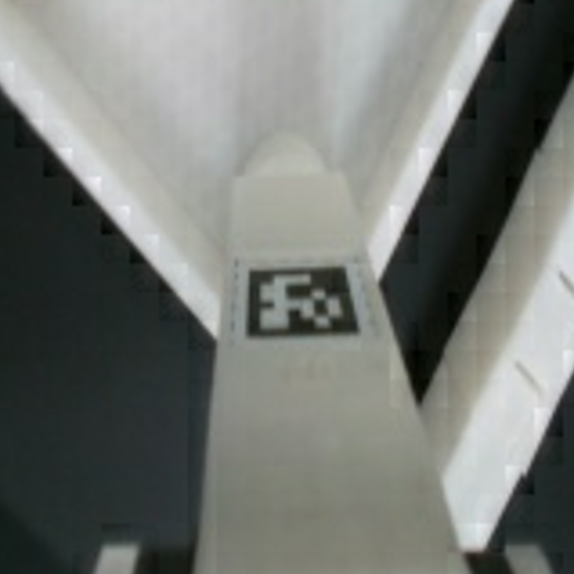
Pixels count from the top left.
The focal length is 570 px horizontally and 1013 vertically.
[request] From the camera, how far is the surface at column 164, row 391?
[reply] About 208 millimeters.
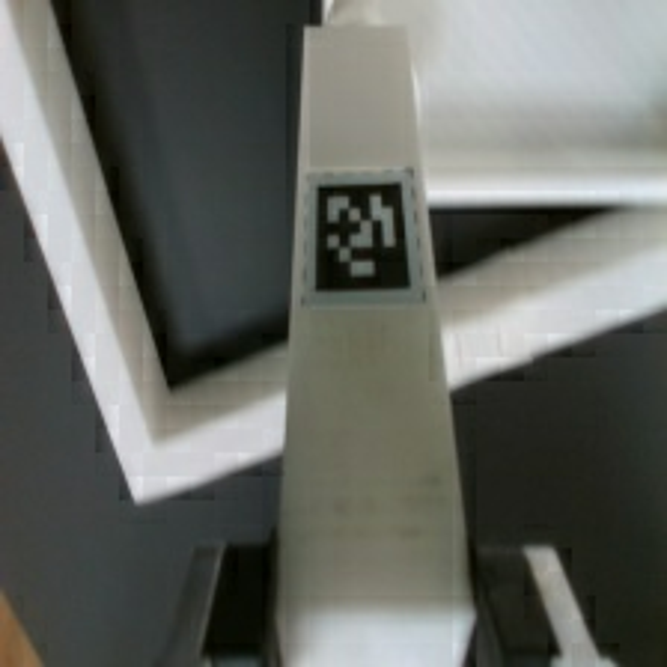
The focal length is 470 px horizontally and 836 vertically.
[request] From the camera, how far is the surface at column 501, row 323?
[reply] About 243 millimeters.
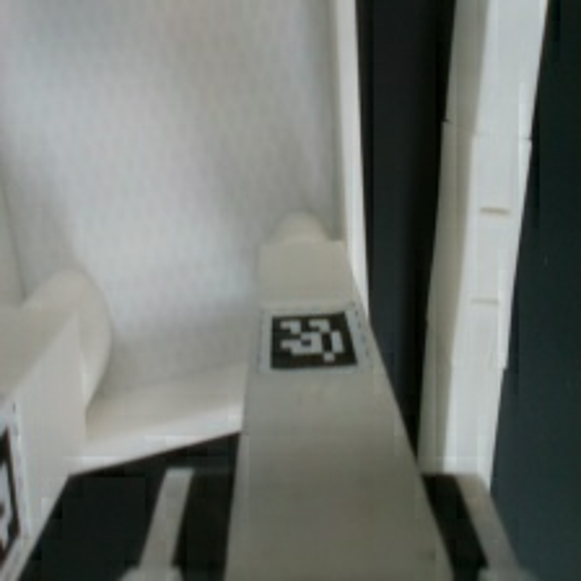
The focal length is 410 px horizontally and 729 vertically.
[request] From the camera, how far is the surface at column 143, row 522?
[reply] About 206 millimeters.
